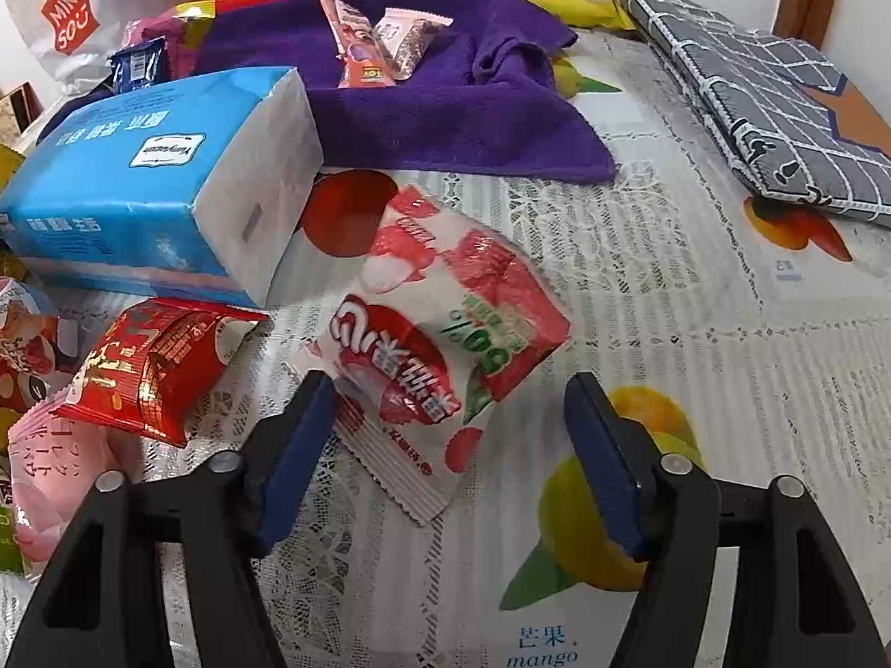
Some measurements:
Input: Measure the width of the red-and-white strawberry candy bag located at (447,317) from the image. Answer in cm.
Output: ~4.5cm.
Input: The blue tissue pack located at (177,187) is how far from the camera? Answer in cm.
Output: ~10.0cm.
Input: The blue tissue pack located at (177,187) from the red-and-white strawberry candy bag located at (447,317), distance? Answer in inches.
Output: ~3.3in.
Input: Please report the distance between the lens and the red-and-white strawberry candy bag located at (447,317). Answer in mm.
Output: ~95mm.
